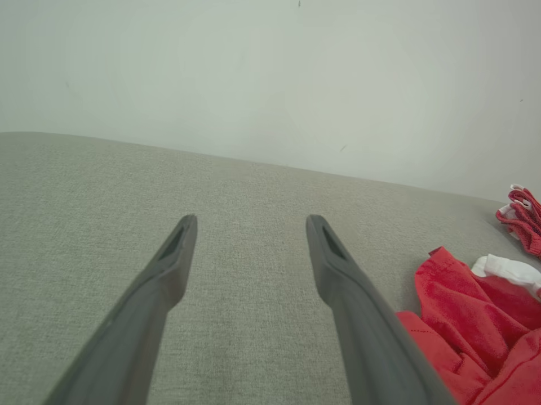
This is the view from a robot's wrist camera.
Which of point (x=341, y=377) and the garment near (x=480, y=315) is at the front, depth-wise? Return JSON.
Answer:
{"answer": "point (x=341, y=377)"}
Camera-to-point (x=307, y=138) range? (Unit: inches) Return JSON.
Answer:
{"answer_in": 23.6}
Which one's nearer, point (x=31, y=257) or point (x=222, y=52)? Return JSON.
Answer:
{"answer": "point (x=31, y=257)"}
Determine the additional camera distance of point (x=300, y=156) over point (x=288, y=373). (Unit: inches) Return JSON.
Answer:
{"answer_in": 17.3}
Looking at this photo, what's the depth of point (x=278, y=35)? (Unit: inches) Return JSON.
Answer:
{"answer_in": 19.0}
Now find how far the garment near (x=480, y=315) is from point (x=300, y=156). (Unit: inches) Return JSON.
Answer:
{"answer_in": 17.7}
How far is it from point (x=31, y=257) over to point (x=288, y=373)? (Unit: inches) Return JSON.
Answer:
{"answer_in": 8.1}
